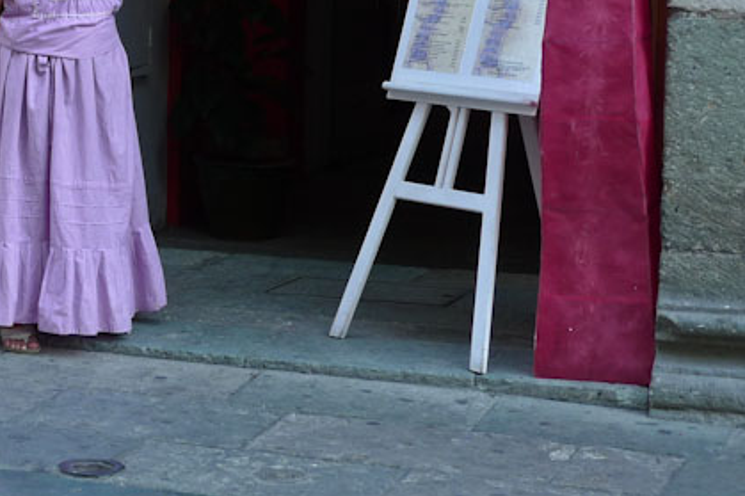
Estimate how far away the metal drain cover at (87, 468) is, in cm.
449.2
